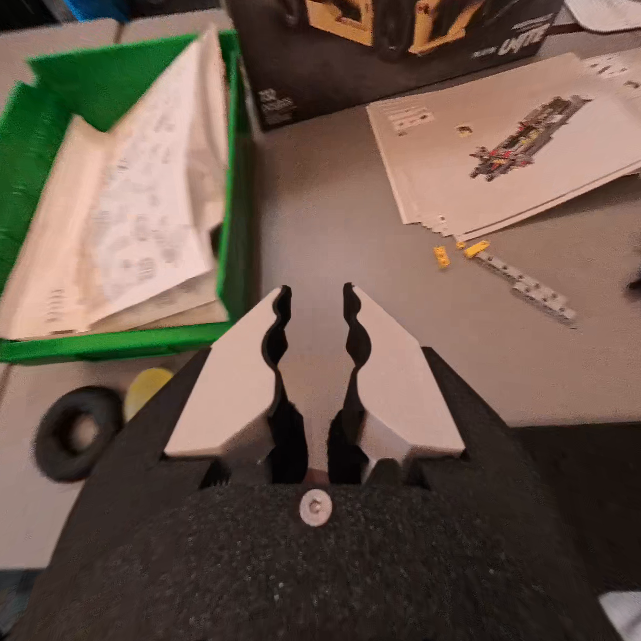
In camera coordinates, the yellow ball located at <145, 388> has a depth of 8.9 inches.
Ranking the black tyre located at <78, 433> and the spot at <215, 599> by depth, the farther comes out as the black tyre located at <78, 433>.
Measured point to point, the black tyre located at <78, 433> and the yellow ball located at <145, 388> are 3.4 inches apart.
The camera's distance to the spot at <553, 237> comes out to 10.8 inches.
The distance separating the spot at <553, 237> and the spot at <215, 599> is roughly 14.5 inches.
The distance between the lens and the spot at <618, 92> is 12.6 inches.
Seen from the camera, the spot at <193, 238> lies at a depth of 6.6 inches.
